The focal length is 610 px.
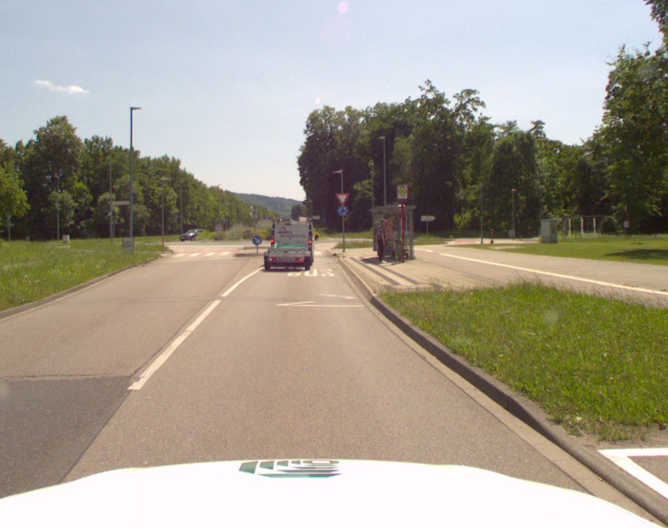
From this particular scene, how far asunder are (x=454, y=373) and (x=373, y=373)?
848mm

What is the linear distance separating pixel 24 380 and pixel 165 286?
1189 cm

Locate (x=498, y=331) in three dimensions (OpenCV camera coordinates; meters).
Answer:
(2.05, 0.83, 8.12)

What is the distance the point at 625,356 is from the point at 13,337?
828 cm

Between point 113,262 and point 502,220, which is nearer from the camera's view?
point 113,262

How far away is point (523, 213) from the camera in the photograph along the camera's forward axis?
245 feet

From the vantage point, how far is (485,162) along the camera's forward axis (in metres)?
81.1

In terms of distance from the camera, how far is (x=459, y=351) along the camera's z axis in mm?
7106

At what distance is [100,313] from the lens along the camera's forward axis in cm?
1162

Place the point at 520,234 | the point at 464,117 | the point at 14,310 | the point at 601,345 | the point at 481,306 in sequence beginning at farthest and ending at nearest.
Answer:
the point at 464,117 > the point at 520,234 > the point at 14,310 > the point at 481,306 > the point at 601,345

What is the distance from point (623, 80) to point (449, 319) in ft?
83.3

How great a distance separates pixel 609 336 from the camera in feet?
24.2

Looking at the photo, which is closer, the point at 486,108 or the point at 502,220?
the point at 502,220

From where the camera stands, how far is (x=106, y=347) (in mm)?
8101

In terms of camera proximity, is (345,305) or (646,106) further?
(646,106)

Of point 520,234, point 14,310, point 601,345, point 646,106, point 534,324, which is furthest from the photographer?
point 520,234

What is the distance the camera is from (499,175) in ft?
244

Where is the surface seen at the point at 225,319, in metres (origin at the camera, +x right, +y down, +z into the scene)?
(-1.95, 0.94, 10.76)

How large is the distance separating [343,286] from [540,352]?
446 inches

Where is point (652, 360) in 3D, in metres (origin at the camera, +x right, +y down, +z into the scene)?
(3.03, 0.90, 6.30)

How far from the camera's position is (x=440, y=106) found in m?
75.8

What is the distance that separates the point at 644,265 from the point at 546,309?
432 inches

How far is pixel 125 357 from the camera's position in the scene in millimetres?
7388
